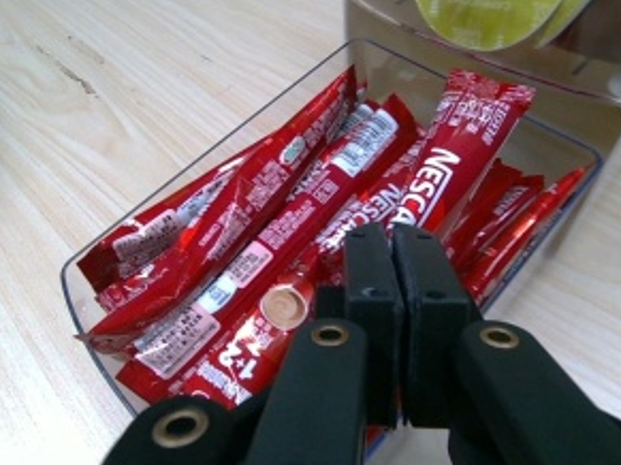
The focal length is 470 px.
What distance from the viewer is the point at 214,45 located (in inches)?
14.47

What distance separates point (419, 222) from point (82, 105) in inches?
11.56

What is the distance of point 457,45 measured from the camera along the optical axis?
0.163 metres

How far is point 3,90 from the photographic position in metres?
0.348

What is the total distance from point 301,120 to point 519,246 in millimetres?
95

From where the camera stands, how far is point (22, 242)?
0.850 ft

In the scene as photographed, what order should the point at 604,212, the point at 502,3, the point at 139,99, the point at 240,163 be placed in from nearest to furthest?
the point at 502,3
the point at 240,163
the point at 604,212
the point at 139,99

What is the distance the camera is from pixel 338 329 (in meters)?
0.073

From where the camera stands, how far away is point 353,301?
77 millimetres

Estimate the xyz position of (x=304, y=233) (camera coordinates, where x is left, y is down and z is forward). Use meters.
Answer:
(0.002, 0.000, 0.173)

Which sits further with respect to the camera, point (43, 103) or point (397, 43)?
point (43, 103)

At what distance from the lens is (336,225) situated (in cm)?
17.0

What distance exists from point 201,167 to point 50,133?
0.179 metres

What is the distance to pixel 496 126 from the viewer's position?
0.428 ft

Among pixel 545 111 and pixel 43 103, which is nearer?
pixel 545 111

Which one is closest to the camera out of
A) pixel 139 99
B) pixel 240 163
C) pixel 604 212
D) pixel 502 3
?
pixel 502 3

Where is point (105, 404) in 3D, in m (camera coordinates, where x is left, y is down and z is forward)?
(0.086, 0.072, 0.202)

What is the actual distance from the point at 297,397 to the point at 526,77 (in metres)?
0.146

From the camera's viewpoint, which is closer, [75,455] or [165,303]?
[165,303]

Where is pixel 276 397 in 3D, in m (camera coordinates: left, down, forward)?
(0.004, 0.021, 0.058)

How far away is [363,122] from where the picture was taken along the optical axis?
0.647 ft

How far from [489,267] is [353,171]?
66 millimetres
